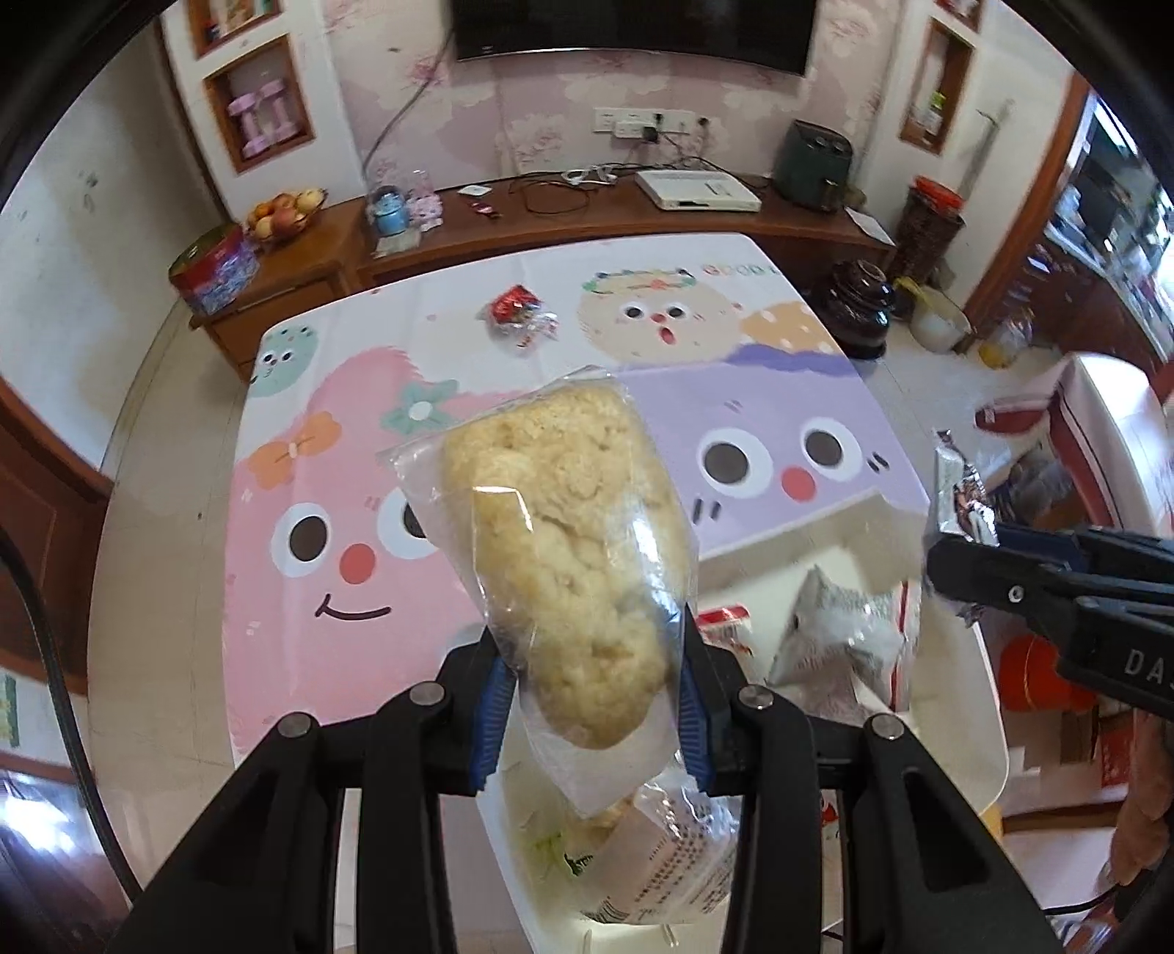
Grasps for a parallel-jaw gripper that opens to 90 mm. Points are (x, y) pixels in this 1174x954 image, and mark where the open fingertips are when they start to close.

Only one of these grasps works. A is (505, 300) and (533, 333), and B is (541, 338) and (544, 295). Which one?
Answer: A

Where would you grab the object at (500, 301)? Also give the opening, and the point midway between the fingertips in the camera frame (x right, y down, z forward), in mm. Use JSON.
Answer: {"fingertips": [[483, 322], [551, 310]], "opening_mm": 71, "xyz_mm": [-68, -184, 430]}

